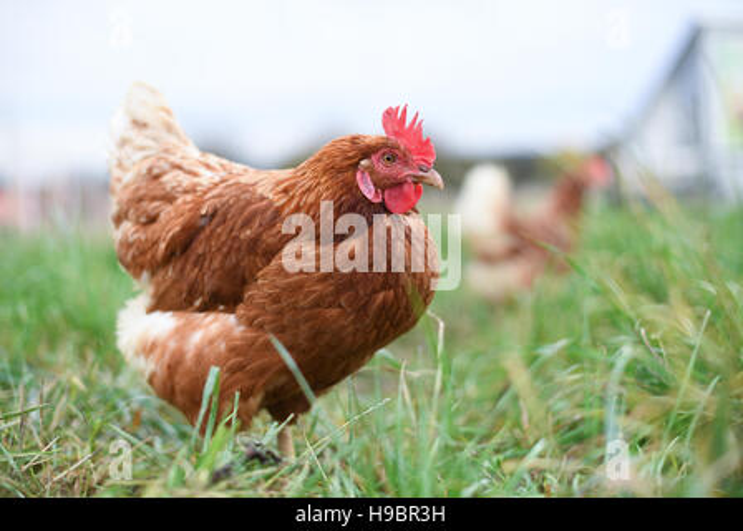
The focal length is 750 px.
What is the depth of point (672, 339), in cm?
67.3
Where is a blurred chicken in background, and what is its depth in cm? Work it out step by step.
Pixel: (521, 224)
Opposite edges: (465, 274), (602, 158)
Span in the image = √((602 - 465)² + (274 - 158)²) = 180 px
Physical span ≈ 41.1 cm
Distance from the camera = focal length × physical span / span in the image = 750 × 41.1 / 180 = 171.2 cm
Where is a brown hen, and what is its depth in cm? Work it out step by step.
Pixel: (249, 253)
Opposite edges: (123, 263), (435, 256)
Span in the image = √((435 - 123)² + (263 - 256)²) = 312 px
Physical span ≈ 28.8 cm
Distance from the camera = focal length × physical span / span in the image = 750 × 28.8 / 312 = 69.2 cm
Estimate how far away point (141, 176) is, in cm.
83.3
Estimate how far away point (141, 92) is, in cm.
89.9
